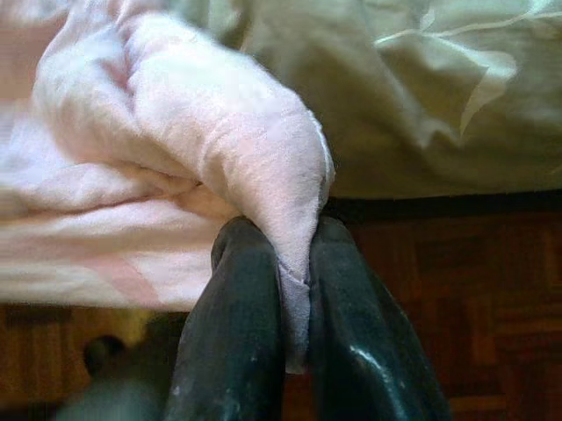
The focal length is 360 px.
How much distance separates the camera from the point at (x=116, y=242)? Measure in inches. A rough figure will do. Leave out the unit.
5

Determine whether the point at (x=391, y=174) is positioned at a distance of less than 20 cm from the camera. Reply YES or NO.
NO

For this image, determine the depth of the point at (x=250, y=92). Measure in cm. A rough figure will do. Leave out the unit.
10

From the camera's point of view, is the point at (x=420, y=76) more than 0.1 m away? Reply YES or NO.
YES

